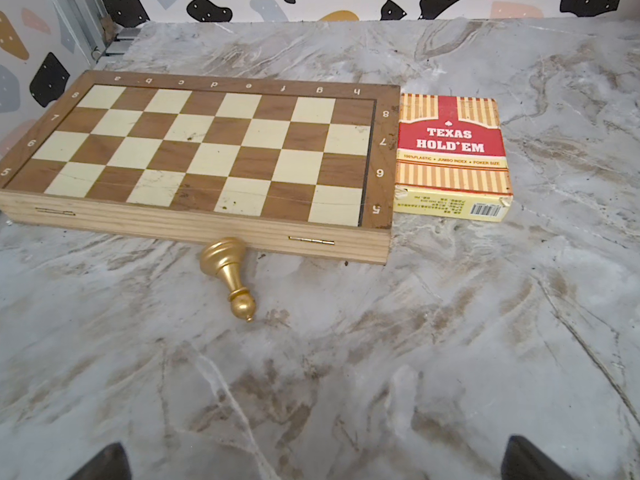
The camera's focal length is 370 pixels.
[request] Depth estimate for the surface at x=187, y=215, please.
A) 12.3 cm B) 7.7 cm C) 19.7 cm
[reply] C) 19.7 cm
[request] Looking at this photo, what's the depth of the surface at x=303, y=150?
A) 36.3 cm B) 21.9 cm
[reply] B) 21.9 cm
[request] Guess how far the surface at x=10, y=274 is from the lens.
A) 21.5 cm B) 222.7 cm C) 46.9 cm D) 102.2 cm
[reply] A) 21.5 cm
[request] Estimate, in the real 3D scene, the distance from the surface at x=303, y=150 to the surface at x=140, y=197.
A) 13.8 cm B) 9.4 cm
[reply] B) 9.4 cm
